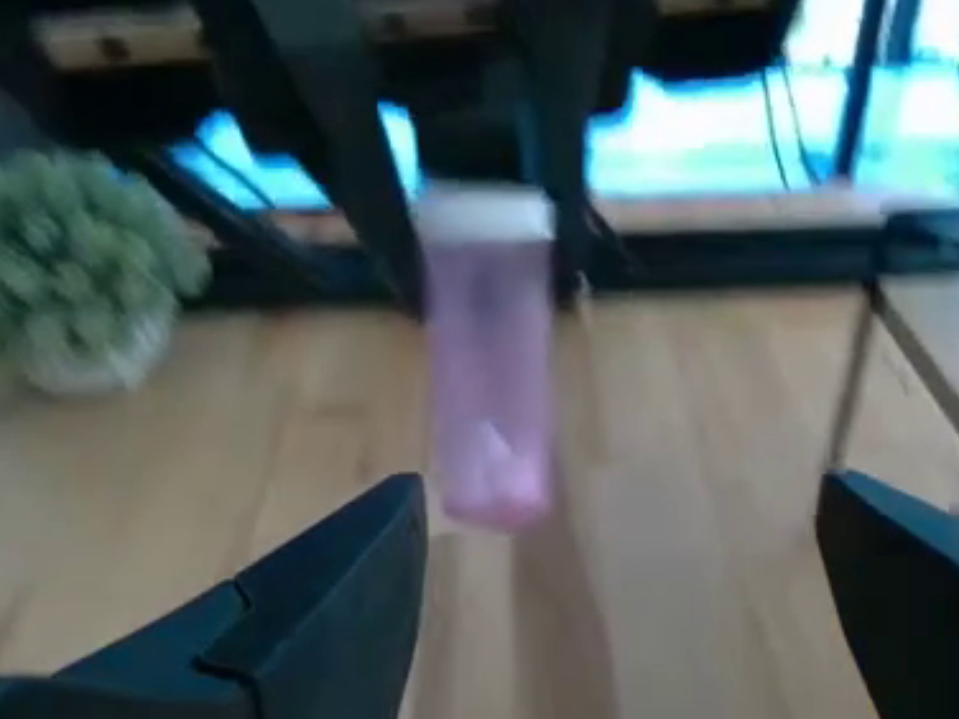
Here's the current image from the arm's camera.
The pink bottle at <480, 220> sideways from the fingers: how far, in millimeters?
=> 25 millimeters to the left
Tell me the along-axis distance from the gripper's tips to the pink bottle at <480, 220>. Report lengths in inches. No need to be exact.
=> About 2 inches
